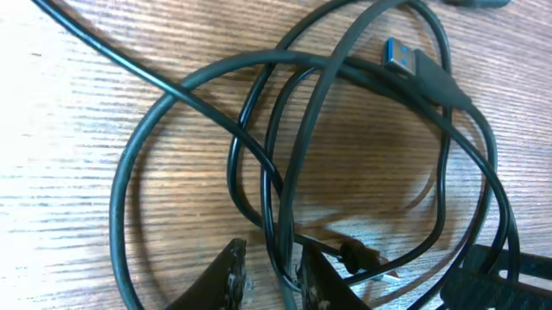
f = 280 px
Q: How far must I push the gripper forward so the fingertips line up with the blue plug @ [405, 56]?
A: approx. 1.7in
Q: up or down in the cam view to aim at the blue plug @ [405, 56]
A: up
Q: Looking at the image, is the blue plug @ [405, 56] situated on the gripper's left or right?
A: right
